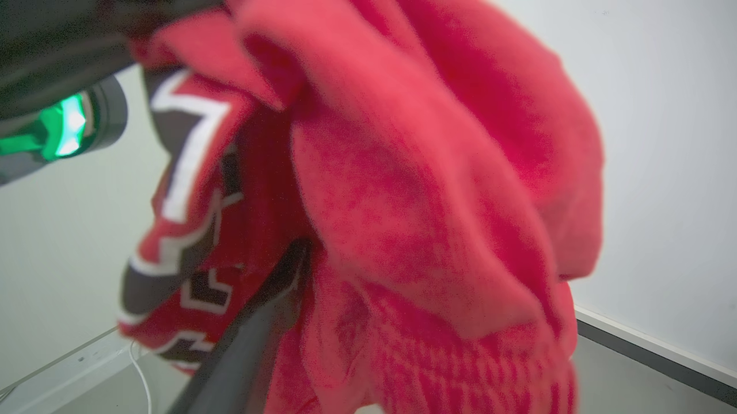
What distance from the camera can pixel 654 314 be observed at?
1.692 feet

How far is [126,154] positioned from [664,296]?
1005 millimetres

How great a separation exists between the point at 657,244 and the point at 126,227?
0.960m

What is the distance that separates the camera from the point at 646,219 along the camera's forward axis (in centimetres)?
46.5

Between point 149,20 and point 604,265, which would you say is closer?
point 149,20

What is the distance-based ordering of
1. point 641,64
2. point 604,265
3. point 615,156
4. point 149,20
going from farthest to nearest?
point 604,265, point 615,156, point 641,64, point 149,20

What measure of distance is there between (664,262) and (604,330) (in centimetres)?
20.2

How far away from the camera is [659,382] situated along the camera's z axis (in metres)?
0.485

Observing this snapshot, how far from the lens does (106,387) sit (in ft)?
1.611

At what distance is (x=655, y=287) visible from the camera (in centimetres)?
49.7

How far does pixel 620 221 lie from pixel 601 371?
29.3 cm

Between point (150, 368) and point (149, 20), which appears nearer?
point (149, 20)

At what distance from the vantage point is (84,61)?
6.4 cm

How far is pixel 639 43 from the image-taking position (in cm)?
37.6

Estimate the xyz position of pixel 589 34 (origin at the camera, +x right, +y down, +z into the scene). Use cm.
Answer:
(34.7, -30.3, 41.3)

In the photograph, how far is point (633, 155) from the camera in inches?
17.35

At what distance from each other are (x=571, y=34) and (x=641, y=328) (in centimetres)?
56.9

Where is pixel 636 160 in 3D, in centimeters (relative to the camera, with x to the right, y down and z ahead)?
(44.5, -11.3, 44.0)

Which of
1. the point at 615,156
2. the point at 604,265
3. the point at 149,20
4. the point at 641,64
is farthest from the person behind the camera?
the point at 604,265

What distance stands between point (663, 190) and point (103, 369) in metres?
1.038

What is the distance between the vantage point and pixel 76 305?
47.0 cm

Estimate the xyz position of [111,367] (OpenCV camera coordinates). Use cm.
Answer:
(-48.8, 26.5, 52.1)

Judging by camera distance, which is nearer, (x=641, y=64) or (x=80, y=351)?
(x=641, y=64)
